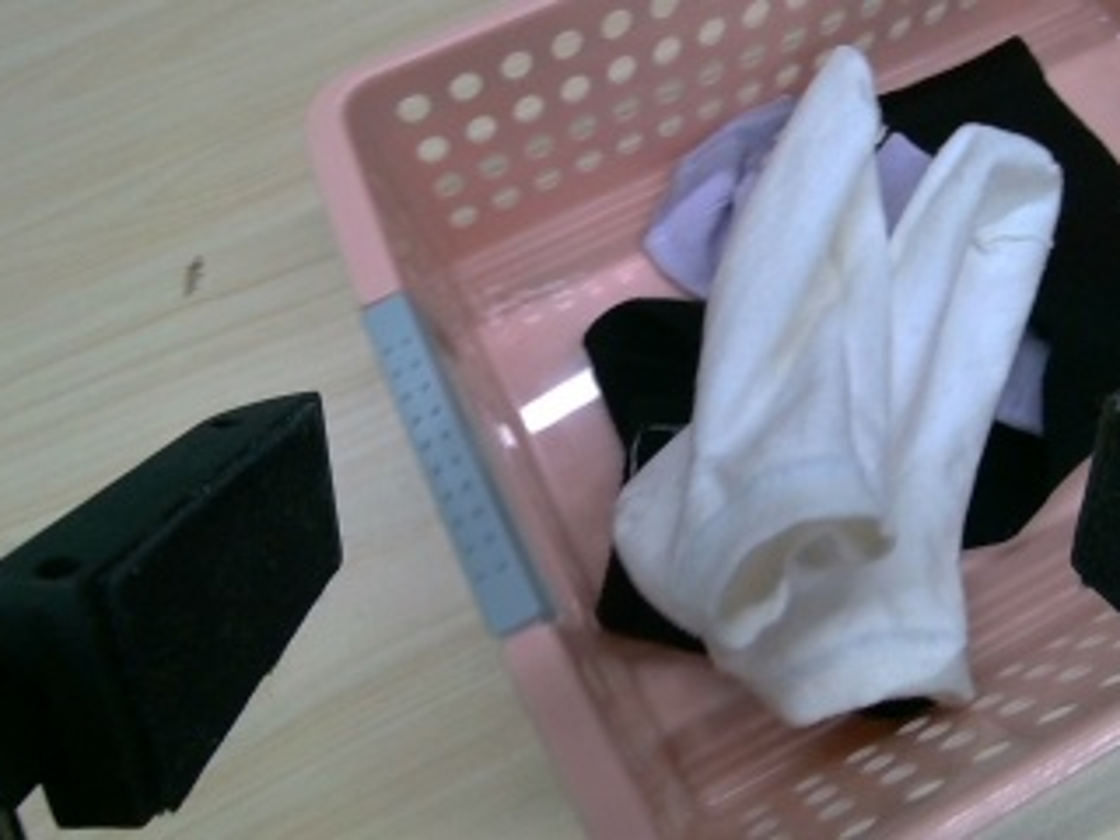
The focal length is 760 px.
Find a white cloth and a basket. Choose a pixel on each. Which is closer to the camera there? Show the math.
White cloth: at (792, 516), depth ≈ 16.1 cm
Basket: at (498, 141), depth ≈ 22.6 cm
Compare the depths: 16.1 < 22.6
Answer: white cloth
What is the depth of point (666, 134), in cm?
25.7
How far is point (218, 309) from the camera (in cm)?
26.6
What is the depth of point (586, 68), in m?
0.218
